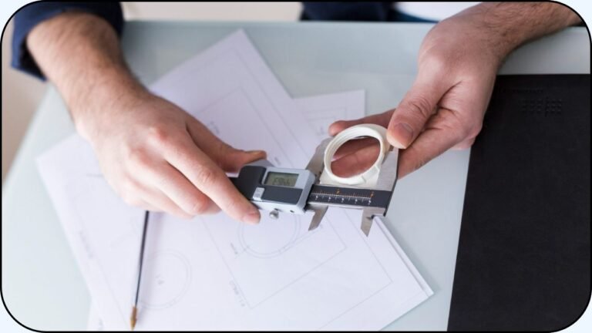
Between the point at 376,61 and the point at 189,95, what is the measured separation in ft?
1.14

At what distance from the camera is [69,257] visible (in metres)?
0.88

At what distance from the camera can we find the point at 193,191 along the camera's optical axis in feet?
2.27

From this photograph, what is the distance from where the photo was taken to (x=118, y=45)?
97 cm

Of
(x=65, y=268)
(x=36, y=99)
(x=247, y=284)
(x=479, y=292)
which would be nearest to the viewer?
(x=479, y=292)

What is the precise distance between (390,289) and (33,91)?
59.1 inches

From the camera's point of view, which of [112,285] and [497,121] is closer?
[497,121]

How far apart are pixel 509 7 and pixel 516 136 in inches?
8.6

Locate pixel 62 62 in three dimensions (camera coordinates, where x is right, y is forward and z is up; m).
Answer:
(-0.45, 0.95, 0.20)

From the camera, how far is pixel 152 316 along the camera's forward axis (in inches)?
31.0

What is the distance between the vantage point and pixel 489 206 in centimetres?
63

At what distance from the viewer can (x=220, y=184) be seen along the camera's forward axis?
2.10ft

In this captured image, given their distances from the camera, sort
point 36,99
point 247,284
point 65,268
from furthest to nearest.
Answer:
point 36,99, point 65,268, point 247,284

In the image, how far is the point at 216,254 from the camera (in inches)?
30.5

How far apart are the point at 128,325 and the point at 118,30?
0.57 m

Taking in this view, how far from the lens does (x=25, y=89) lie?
1657 mm

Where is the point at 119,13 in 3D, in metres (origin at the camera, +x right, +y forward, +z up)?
(-0.36, 1.01, 0.31)

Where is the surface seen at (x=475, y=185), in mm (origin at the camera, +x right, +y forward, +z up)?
(237, 649, -25)

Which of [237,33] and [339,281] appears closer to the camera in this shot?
[339,281]

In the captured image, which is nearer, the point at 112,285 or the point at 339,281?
the point at 339,281

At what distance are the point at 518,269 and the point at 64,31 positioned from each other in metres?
0.90

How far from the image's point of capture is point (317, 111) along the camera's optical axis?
78 cm

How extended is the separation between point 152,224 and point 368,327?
0.40m
